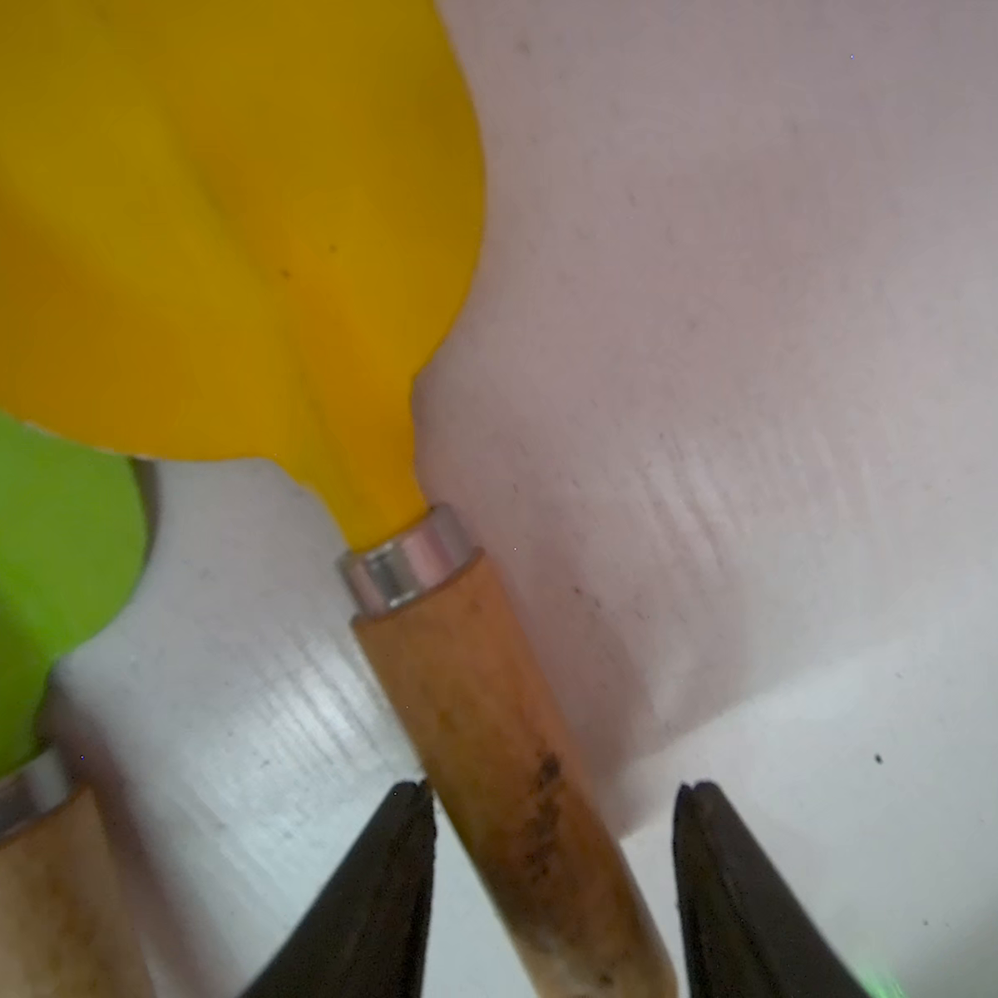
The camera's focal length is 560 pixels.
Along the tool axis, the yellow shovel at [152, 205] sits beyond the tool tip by 1.4 cm.
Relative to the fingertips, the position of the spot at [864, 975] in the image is lower.
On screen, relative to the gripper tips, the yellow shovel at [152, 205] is higher.
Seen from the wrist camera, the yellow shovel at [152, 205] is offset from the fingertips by 5.2 cm left.
